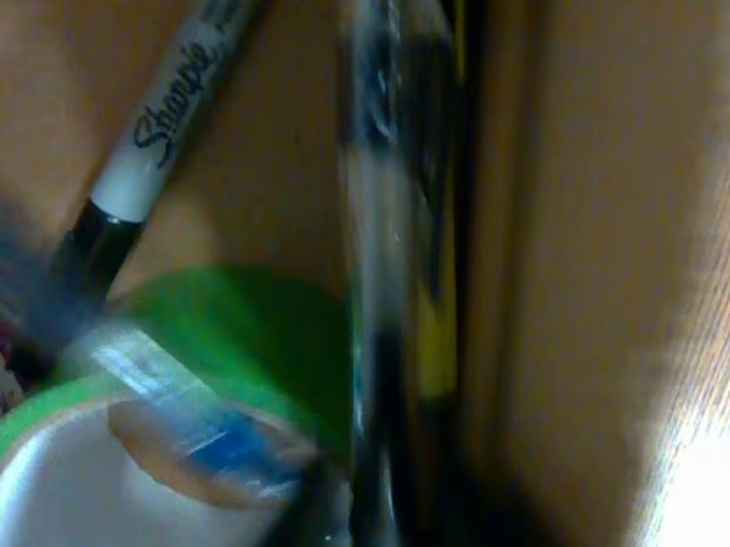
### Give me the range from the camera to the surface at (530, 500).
0.183 meters

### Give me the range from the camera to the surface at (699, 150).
0.132 meters

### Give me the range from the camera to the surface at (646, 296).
0.147 meters

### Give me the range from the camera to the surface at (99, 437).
0.115 meters

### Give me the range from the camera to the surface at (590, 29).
0.123 meters

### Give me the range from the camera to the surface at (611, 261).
0.144 meters

